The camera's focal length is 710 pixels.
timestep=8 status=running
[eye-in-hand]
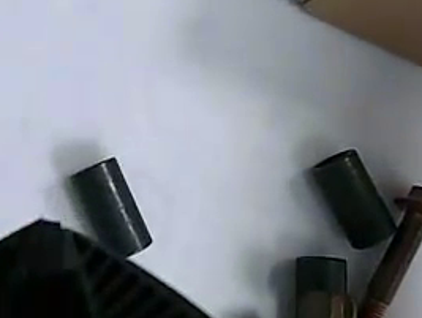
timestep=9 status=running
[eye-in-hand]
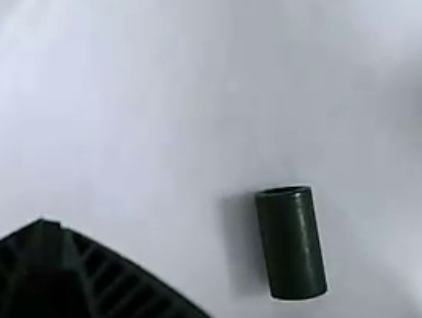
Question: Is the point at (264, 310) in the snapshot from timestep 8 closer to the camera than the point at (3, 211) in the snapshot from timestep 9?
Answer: no

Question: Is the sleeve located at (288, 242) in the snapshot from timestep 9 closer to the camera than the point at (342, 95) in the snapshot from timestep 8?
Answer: yes

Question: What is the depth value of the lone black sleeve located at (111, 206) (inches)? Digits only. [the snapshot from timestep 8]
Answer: 9.5

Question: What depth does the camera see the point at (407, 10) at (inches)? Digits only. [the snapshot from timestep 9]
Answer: 10.1

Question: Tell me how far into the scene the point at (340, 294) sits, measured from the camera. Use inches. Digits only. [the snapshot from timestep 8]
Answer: 10.1

